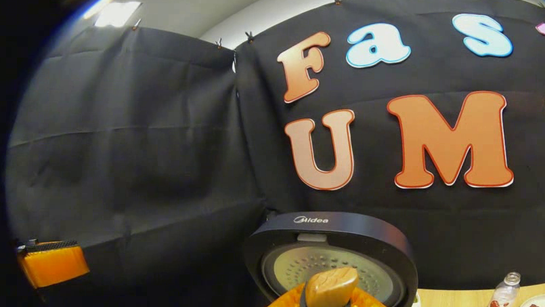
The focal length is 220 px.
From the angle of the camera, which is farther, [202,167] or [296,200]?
[202,167]

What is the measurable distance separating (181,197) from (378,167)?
844mm

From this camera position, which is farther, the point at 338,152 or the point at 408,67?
the point at 338,152

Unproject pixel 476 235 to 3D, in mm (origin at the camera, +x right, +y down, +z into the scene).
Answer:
(543, 233, 352)

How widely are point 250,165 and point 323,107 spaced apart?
20.31 inches

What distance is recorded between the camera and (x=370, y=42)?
24.08 inches

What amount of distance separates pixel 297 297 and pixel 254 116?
0.948 meters

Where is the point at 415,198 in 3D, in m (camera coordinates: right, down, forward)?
(0.401, 0.134, 0.505)

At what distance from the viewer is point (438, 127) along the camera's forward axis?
0.464 m

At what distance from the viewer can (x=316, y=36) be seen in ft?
2.513

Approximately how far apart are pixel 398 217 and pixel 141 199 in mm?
968

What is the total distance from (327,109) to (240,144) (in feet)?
1.751

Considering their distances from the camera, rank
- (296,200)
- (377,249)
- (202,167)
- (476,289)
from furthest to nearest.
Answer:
1. (202,167)
2. (296,200)
3. (476,289)
4. (377,249)

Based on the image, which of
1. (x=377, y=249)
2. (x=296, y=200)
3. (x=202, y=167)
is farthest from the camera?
(x=202, y=167)

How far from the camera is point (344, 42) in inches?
26.78

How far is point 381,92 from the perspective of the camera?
0.593 metres

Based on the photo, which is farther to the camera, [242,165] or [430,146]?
[242,165]

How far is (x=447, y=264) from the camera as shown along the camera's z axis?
397 millimetres

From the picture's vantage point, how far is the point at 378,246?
157 mm

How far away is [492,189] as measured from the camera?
338 millimetres

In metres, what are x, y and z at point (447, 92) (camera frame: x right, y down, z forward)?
(0.465, -0.224, 0.442)

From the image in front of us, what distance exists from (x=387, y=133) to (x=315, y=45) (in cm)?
50.3

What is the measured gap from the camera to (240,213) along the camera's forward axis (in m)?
1.153
